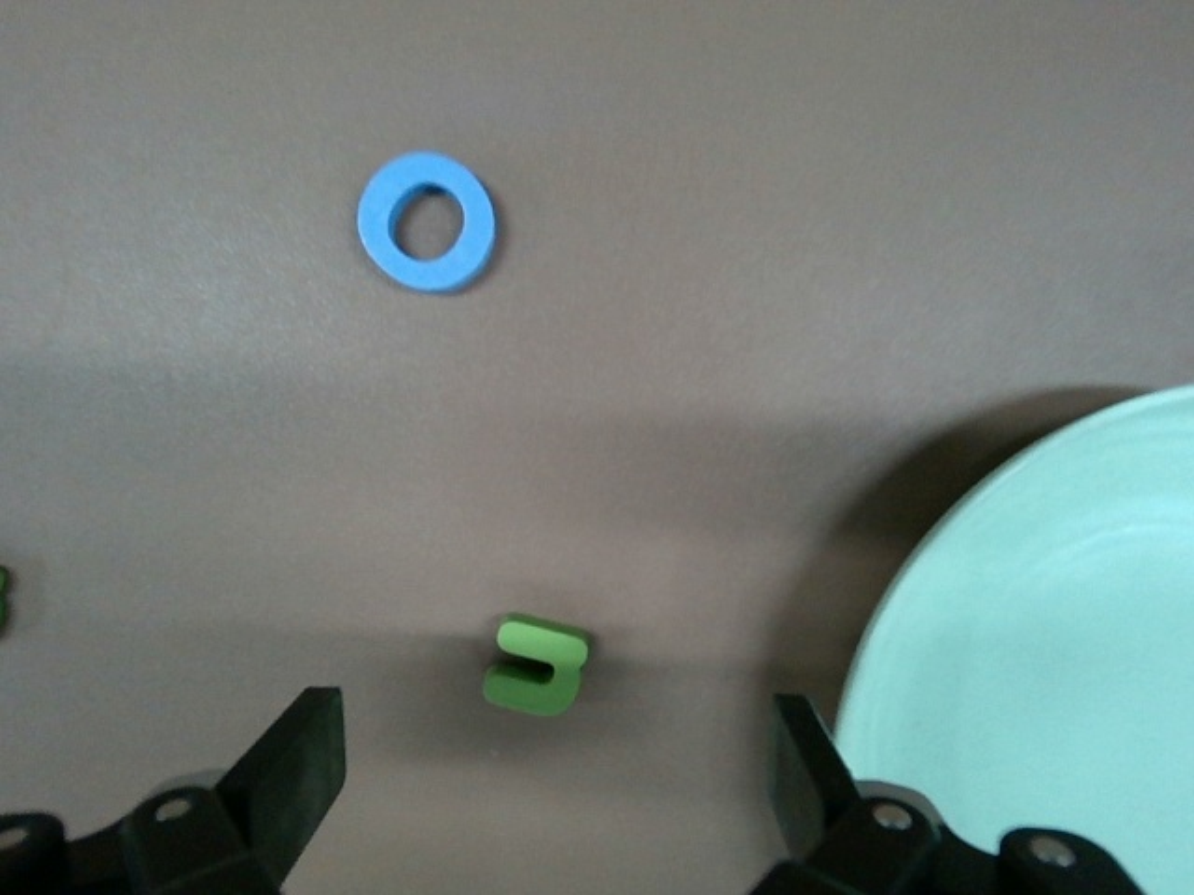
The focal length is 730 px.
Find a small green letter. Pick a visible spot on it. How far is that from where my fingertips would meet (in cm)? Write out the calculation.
Where the fingertips would meet: pixel (557, 728), depth ≈ 16.4 cm
Small green letter: pixel (541, 685), depth ≈ 18.9 cm
Ahead = object depth − fingertip depth = 18.9 − 16.4 = 2.5 cm
Right of the fingertips ≈ -0.6 cm
Down from the fingertips ≈ -0.2 cm
Total distance = √(ahead² + right² + down²) = √(2.5² + (-0.6)² + (-0.2)²) = 2.6 cm
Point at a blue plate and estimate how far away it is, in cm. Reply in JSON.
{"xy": [1021, 685], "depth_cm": 19.7}
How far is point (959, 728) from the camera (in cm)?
19.7
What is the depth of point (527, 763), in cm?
19.8
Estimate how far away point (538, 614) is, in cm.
19.4
